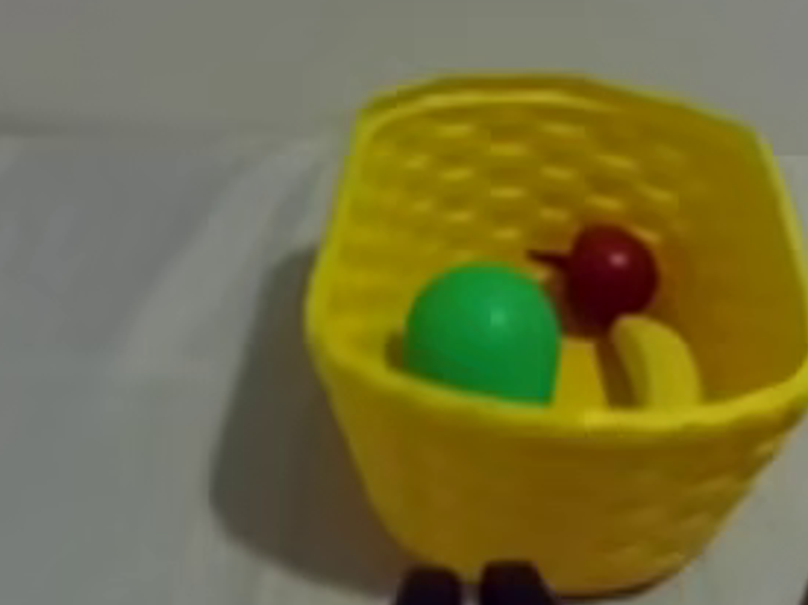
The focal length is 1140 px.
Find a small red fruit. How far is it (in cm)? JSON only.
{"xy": [609, 268], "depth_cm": 54.9}
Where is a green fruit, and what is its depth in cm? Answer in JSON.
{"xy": [480, 333], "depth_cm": 48.7}
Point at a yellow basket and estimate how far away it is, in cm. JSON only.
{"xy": [545, 488], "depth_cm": 39.1}
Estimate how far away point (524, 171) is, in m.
0.568
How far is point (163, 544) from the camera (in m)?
0.468
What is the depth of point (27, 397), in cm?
53.9
